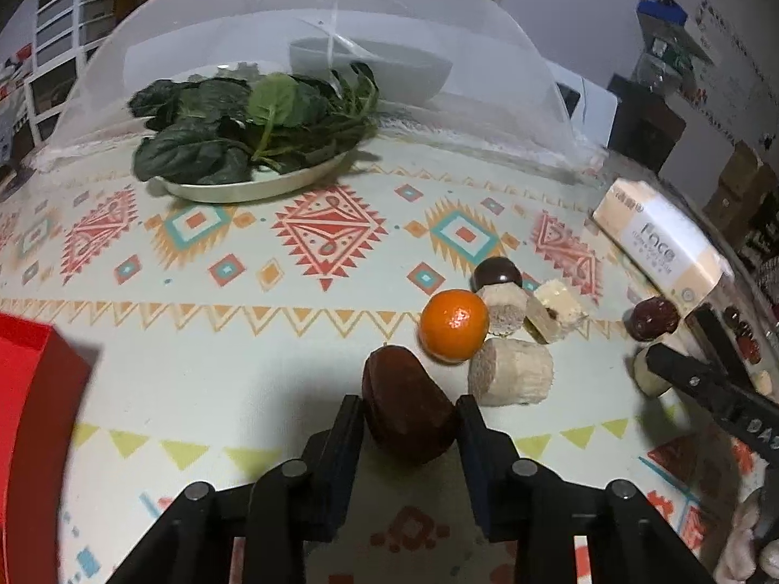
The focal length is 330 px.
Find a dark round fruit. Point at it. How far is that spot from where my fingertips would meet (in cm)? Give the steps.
Where the fingertips would meet: at (409, 404), depth ≈ 13.1 cm
Dark round fruit: at (495, 269), depth ≈ 17.5 cm
Forward = object depth - fingertip depth = 17.5 - 13.1 = 4.4 cm
Right of the fingertips ≈ 4.6 cm
Down from the fingertips ≈ -6.1 cm
Straight-line distance = √(forward² + right² + down²) = √(4.4² + 4.6² + (-6.1)²) = 8.8 cm
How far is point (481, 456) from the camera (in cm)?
8.2
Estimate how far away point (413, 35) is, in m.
0.287
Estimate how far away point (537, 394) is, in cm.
13.4
